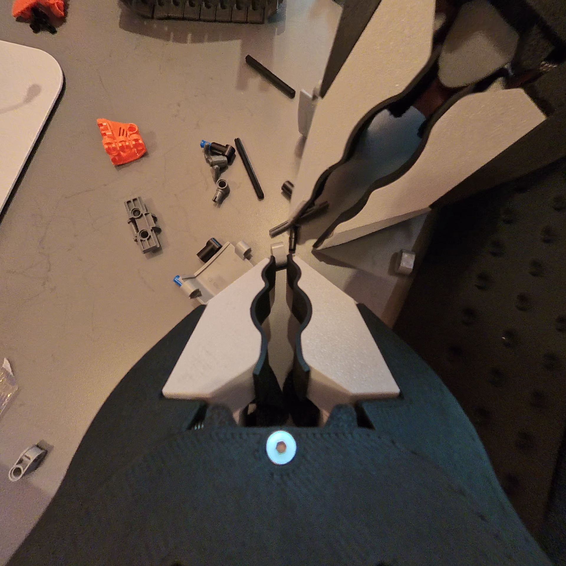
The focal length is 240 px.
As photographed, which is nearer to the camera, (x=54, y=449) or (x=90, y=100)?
(x=54, y=449)

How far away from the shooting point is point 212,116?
0.172m

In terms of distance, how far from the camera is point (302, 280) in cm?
10.9

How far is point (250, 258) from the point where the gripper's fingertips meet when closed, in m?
0.022

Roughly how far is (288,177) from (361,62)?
8.0 centimetres

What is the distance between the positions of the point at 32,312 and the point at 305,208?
18.1cm

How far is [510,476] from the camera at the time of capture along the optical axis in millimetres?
116

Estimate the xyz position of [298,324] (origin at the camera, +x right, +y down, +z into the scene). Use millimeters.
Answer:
(10, 26, 148)

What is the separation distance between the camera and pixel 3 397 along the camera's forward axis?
0.141m

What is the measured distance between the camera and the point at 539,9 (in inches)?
2.56

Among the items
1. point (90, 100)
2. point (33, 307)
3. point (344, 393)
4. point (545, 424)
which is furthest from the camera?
point (90, 100)

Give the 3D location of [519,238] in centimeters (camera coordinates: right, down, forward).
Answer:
(13.4, -2.5, 13.4)

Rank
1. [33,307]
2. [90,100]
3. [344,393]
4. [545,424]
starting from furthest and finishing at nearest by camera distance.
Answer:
[90,100] > [33,307] > [545,424] > [344,393]

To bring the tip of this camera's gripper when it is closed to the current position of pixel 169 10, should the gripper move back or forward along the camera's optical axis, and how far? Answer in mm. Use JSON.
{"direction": "forward", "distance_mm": 30}

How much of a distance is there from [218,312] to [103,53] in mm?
235

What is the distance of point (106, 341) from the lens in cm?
14.7

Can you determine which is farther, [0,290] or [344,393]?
[0,290]

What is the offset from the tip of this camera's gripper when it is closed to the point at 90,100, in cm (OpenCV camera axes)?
(-14.1, -11.8, 2.2)

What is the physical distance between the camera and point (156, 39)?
18.2 cm

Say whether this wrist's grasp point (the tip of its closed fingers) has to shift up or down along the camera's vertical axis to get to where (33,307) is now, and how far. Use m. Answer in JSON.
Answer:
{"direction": "down", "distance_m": 0.031}

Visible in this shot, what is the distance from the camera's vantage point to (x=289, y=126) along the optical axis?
171 millimetres

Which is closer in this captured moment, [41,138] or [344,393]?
[344,393]

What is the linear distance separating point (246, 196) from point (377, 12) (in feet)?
0.344

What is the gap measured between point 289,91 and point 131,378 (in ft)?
0.658

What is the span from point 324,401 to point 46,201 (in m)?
0.215

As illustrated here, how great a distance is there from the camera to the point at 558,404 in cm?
12.1

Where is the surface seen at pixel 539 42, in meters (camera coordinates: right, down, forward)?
(0.075, -0.070, 0.069)
